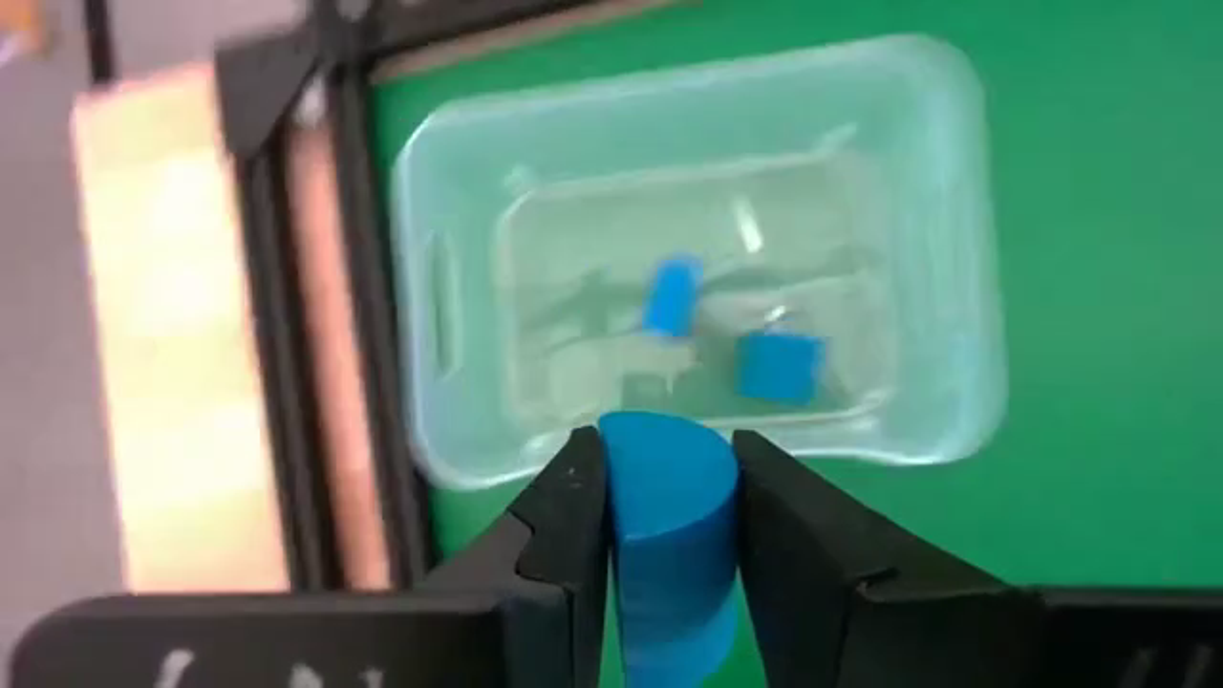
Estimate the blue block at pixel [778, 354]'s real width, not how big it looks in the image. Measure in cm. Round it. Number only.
4
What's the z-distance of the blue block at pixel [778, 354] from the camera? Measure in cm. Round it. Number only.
28
